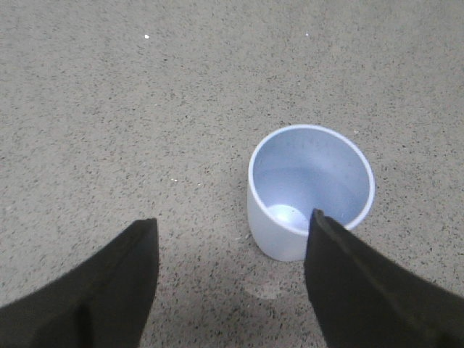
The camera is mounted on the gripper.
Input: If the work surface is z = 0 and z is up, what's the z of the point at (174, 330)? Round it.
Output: About 0 inches
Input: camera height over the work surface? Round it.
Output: About 12 inches
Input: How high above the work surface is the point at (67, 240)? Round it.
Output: About 0 inches
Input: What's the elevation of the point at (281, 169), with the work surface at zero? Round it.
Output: About 2 inches
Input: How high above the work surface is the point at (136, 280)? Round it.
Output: About 8 inches
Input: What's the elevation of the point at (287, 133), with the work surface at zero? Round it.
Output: About 4 inches
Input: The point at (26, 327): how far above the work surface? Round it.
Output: About 9 inches
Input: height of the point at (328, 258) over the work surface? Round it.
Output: About 8 inches
